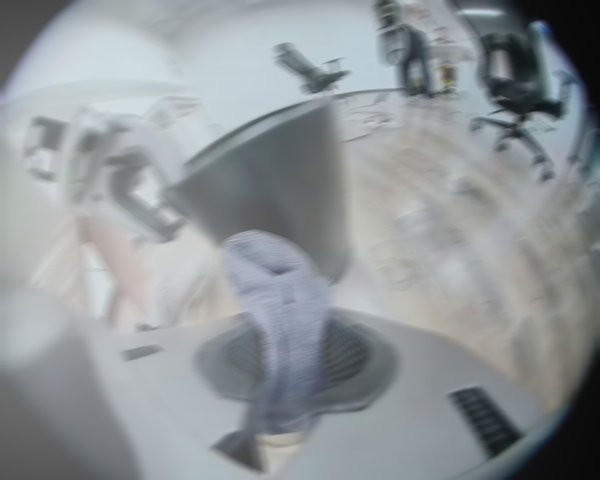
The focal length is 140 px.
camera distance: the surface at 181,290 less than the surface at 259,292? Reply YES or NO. NO
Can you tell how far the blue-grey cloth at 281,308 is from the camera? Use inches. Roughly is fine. About 3 inches
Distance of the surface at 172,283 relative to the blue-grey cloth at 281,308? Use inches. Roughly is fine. About 14 inches
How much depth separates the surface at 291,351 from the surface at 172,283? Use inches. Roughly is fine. About 8 inches
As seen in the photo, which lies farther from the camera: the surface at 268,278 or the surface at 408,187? The surface at 408,187
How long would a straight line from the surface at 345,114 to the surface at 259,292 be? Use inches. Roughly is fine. About 63 inches
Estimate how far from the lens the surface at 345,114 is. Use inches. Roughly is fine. About 41 inches
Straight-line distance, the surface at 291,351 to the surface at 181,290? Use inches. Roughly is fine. About 14 inches
